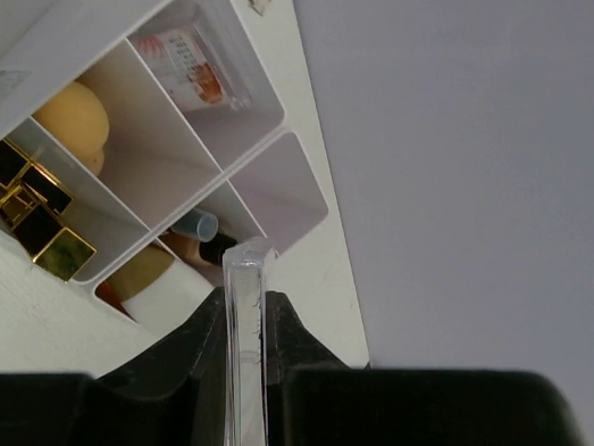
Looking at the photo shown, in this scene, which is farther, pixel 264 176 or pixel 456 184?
pixel 456 184

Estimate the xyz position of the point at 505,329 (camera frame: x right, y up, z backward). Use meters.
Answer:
(0.289, -0.148, -0.628)

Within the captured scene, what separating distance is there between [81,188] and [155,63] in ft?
0.273

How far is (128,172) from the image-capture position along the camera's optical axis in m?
0.296

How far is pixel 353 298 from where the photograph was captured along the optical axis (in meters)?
0.768

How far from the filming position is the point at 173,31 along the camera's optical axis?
0.229m

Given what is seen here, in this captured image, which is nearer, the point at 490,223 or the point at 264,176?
the point at 264,176

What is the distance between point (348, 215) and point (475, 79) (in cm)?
27.0

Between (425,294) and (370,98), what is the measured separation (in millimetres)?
319

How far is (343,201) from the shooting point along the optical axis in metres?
0.633

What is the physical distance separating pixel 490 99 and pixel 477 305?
1.016 feet

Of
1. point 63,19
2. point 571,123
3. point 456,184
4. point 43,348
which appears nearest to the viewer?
point 63,19

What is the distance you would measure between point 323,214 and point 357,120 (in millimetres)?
220

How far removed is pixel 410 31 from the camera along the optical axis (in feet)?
1.399

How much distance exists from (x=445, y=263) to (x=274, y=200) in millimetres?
334

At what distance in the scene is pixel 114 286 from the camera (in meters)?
0.272

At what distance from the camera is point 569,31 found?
361 millimetres

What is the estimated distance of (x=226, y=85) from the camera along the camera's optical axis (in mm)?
258

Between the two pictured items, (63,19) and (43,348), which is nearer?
(63,19)

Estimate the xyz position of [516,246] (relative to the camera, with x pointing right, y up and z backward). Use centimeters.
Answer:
(25.0, -2.7, -52.4)

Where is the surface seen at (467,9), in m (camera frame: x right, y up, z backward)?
(0.141, 0.177, -0.389)

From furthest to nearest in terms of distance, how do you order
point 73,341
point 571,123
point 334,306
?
point 334,306 → point 571,123 → point 73,341

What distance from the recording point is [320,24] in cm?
47.0
